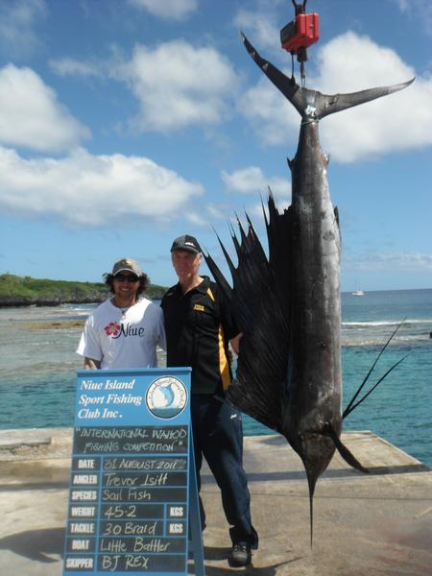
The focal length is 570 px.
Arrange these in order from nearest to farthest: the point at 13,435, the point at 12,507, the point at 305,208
the point at 305,208 < the point at 12,507 < the point at 13,435

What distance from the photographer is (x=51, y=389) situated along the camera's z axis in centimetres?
1388

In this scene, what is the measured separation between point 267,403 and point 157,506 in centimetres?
67

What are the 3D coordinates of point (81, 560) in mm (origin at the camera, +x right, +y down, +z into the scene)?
(-576, 1163, 2430)

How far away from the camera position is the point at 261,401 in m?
2.65

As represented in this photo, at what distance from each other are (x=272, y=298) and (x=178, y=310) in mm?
538

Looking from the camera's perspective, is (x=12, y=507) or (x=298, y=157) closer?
(x=298, y=157)

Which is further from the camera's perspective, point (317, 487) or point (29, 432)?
point (29, 432)

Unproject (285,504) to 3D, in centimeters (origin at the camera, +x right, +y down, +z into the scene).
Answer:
(44, 138, 362)

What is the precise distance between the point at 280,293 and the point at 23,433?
4135 millimetres

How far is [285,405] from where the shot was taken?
256 centimetres

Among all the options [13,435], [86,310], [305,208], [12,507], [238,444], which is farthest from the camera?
[86,310]

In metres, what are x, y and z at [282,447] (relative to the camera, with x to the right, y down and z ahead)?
(0.58, 1.38, 4.92)

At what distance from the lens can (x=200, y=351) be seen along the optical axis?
2.83 metres

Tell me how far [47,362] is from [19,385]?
4.43 metres

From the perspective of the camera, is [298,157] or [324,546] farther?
[324,546]

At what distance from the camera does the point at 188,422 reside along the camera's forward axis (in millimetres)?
2574

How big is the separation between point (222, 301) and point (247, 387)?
0.48 meters

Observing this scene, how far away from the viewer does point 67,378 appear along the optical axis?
50.4ft

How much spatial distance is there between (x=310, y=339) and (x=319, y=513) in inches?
60.3

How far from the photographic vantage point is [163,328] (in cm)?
300

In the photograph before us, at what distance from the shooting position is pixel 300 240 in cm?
243

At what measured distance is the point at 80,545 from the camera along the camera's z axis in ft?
8.05
